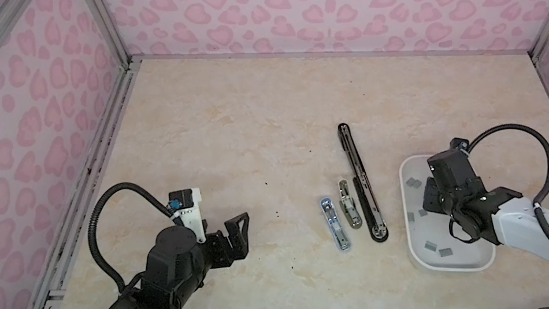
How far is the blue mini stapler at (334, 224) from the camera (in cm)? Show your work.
Edge pixels: (323, 197), (345, 251)
Real size: about 11.7 cm
Size in the image = sqrt((345 - 323)^2 + (251 - 197)^2) = 58 px
Focal length: about 430 px
Depth = focal length * real size / size in the image = 430 * 11.7 / 58 = 86.7 cm
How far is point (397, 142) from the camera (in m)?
1.045
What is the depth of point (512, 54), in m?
1.253
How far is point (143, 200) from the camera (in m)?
0.670
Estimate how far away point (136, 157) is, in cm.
103.3
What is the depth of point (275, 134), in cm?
106.4
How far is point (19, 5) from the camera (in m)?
0.789
